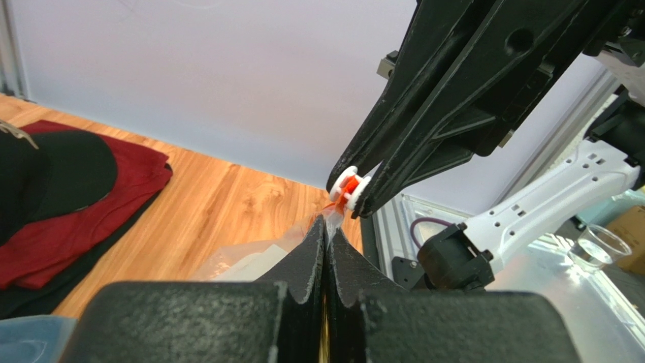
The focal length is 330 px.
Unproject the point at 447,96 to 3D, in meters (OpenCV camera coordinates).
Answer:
(0.045, -0.031, 0.119)

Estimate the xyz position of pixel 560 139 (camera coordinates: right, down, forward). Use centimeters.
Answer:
(46.4, -8.3, 63.1)

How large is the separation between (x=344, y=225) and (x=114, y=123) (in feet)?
1.647

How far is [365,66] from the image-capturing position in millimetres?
580

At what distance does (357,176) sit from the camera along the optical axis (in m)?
0.119

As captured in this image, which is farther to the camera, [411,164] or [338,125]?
[338,125]

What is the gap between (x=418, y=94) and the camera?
0.124m

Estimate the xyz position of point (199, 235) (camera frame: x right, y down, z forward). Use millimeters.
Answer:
(-175, 77, 470)

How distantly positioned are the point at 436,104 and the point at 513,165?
68.4cm

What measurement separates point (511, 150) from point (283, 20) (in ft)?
1.699

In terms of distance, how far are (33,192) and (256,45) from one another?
15.00 inches

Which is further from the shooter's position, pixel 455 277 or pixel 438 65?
pixel 455 277

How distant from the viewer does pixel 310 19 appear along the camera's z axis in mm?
545

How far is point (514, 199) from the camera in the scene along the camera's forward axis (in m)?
0.402

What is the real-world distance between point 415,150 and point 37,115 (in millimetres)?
682

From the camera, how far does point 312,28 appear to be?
1.813 ft

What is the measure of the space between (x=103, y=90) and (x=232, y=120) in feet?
0.809

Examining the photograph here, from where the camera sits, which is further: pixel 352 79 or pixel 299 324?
pixel 352 79

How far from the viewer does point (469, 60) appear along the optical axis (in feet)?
0.382

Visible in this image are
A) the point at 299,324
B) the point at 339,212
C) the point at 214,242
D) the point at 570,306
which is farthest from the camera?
the point at 570,306

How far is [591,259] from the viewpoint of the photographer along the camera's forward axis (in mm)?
701

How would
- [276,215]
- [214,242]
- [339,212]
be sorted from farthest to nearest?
[276,215] > [214,242] > [339,212]

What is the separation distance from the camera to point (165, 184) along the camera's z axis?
513 millimetres
